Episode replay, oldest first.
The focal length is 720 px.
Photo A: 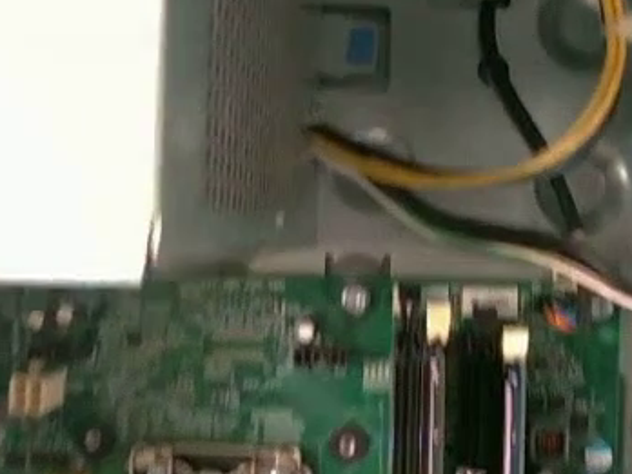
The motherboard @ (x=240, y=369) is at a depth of 0.217 m.
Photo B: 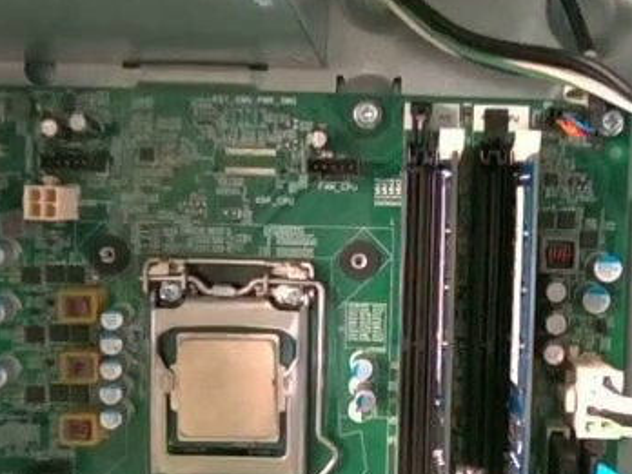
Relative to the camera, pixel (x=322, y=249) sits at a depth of 0.217 m.
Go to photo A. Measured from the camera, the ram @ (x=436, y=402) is 0.205 m away.
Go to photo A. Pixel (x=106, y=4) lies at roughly 0.074 m from the camera.
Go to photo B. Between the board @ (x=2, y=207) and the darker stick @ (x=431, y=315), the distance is 0.132 m.
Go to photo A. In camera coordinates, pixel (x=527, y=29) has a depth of 0.219 m.
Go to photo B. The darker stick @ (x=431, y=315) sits 0.208 m from the camera.
